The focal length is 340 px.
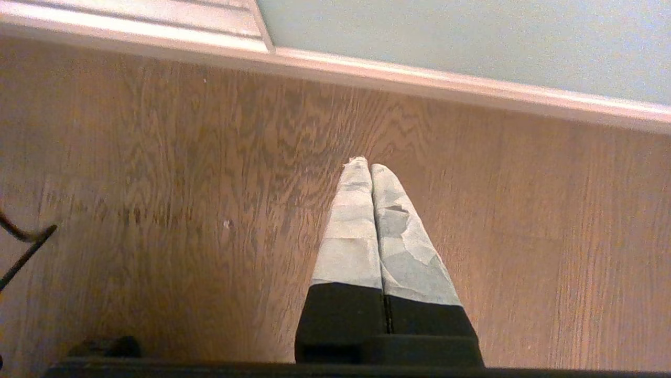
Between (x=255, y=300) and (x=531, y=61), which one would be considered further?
(x=255, y=300)

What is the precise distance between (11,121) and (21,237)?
20.1 centimetres

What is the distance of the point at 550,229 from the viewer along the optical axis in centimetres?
60.7

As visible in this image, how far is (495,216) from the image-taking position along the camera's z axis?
60.3 centimetres

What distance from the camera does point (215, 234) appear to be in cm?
58.7

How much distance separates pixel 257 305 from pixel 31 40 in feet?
1.974

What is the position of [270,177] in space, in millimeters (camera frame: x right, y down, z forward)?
(-117, -25, 589)

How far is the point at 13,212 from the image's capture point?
22.59 inches

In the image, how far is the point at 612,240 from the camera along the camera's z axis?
2.002 feet

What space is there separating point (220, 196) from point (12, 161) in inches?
14.26

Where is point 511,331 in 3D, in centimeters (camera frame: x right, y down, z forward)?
(31.4, 25.1, 60.3)

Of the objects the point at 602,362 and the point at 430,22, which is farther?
the point at 602,362

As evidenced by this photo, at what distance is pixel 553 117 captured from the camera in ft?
1.985

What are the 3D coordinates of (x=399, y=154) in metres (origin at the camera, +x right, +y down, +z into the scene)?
(0.110, -0.065, 0.597)

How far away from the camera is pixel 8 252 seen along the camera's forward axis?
573mm

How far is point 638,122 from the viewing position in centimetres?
58.2

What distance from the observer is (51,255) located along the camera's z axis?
1.890 ft

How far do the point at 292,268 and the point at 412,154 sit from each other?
0.292 meters

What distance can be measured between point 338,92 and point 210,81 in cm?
22.5

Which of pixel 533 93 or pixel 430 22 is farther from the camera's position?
pixel 533 93

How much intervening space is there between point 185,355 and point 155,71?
0.496 meters
